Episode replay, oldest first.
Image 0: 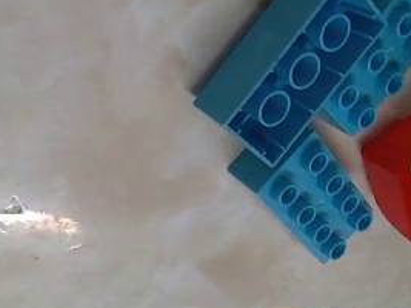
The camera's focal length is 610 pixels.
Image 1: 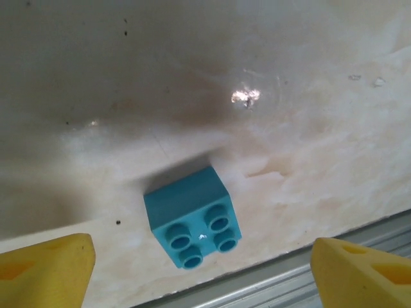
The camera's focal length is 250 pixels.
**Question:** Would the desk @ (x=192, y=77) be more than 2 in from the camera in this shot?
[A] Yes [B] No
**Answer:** [A]

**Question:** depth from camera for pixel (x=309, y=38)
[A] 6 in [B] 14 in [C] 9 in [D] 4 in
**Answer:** [D]

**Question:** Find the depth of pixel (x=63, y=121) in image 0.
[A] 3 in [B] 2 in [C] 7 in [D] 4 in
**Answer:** [C]

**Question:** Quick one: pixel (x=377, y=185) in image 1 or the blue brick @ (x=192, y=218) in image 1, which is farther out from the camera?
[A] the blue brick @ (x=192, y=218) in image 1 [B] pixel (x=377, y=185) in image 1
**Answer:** [B]

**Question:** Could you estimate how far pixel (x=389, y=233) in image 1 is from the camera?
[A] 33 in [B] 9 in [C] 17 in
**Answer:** [B]

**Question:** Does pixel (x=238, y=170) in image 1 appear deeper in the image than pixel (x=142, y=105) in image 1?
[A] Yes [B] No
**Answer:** [A]

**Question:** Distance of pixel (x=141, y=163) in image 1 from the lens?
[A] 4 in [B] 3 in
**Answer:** [A]

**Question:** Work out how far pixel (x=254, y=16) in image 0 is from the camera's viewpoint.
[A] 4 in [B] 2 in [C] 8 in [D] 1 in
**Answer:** [C]

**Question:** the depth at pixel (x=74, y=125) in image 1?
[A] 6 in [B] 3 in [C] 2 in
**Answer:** [B]

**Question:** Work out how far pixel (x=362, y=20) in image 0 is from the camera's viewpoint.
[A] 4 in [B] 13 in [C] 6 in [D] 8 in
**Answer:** [D]

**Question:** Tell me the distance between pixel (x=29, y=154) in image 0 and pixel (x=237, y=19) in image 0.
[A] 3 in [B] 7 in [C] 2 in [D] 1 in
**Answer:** [A]

